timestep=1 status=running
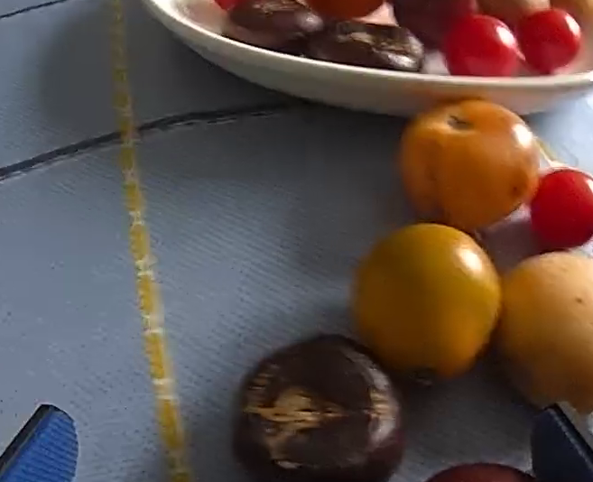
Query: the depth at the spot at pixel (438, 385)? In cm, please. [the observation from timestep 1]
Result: 14.1 cm
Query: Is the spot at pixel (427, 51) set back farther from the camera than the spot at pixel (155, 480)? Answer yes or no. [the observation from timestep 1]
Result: Yes
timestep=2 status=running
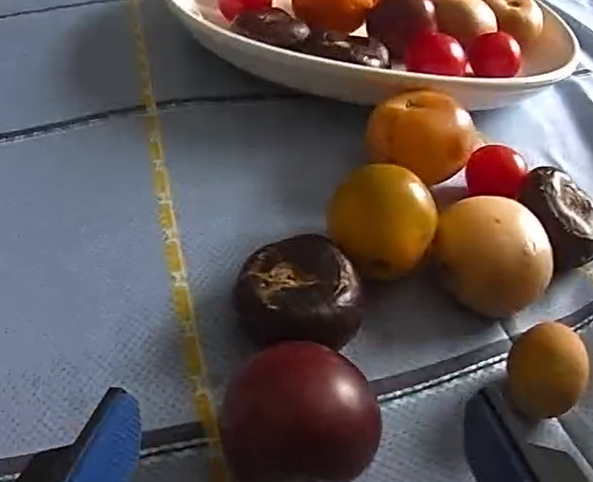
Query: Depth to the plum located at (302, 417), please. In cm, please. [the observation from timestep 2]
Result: 10.6 cm
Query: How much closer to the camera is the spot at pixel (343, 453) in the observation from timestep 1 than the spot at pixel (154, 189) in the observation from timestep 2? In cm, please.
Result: 10.6 cm
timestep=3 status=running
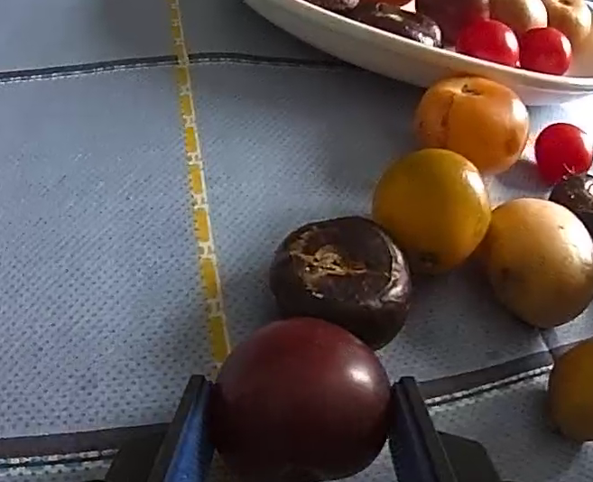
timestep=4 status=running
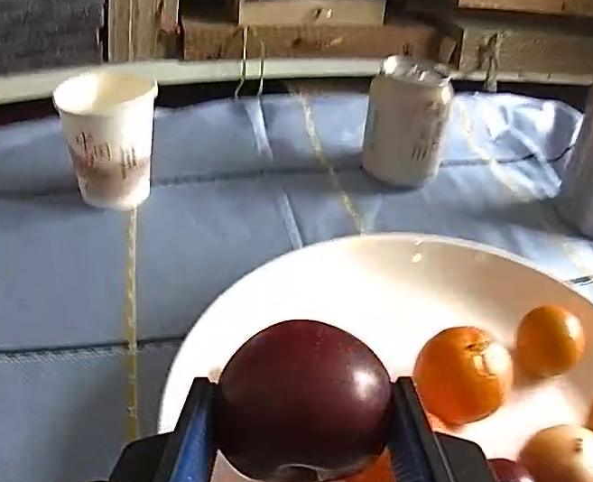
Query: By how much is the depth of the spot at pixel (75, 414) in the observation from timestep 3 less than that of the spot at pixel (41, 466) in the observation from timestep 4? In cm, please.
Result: 9.6 cm
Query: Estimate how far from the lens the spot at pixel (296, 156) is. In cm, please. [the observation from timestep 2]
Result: 23.8 cm
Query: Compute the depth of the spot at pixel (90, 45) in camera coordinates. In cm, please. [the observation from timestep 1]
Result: 26.0 cm
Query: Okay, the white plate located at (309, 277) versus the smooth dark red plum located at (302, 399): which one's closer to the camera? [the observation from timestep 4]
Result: The smooth dark red plum
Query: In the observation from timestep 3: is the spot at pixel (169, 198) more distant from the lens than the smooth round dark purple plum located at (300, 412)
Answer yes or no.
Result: Yes
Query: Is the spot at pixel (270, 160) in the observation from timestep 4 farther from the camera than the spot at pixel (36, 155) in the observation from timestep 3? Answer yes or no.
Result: Yes
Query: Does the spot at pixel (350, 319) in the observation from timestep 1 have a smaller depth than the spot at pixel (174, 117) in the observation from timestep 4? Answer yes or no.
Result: Yes
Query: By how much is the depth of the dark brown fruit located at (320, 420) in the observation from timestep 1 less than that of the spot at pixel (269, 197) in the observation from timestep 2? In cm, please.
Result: 10.3 cm
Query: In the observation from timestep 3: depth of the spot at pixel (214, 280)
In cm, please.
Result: 16.2 cm
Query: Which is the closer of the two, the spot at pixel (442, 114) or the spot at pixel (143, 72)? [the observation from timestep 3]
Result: The spot at pixel (442, 114)
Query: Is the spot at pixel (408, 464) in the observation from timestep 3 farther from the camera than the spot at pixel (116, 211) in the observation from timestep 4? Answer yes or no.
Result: No
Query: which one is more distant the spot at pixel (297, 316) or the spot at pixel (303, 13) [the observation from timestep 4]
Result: The spot at pixel (303, 13)
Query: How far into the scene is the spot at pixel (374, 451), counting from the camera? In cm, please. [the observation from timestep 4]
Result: 11.2 cm
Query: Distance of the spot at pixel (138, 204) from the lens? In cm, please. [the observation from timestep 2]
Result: 21.0 cm
